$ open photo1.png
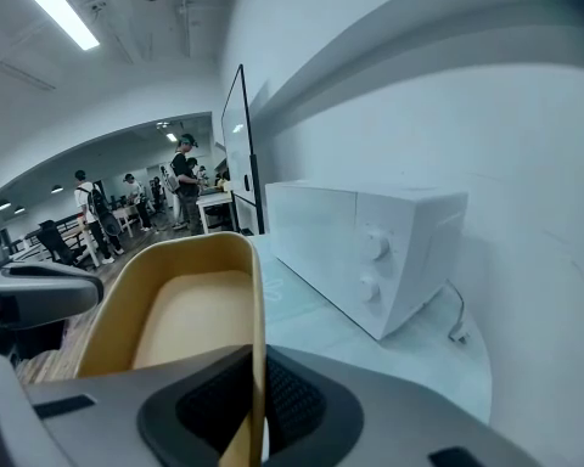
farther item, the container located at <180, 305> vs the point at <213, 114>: the point at <213, 114>
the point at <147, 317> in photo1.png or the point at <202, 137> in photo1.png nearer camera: the point at <147, 317> in photo1.png
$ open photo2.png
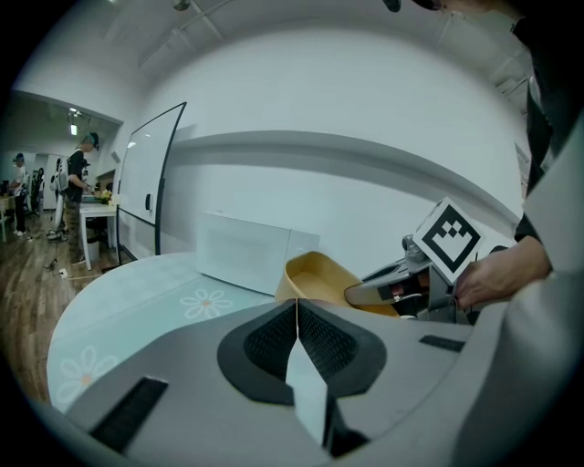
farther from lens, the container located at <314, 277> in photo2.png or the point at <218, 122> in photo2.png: the point at <218, 122> in photo2.png
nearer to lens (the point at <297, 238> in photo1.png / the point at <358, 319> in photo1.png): the point at <358, 319> in photo1.png
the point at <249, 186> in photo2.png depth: 85cm
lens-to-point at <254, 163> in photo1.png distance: 105cm
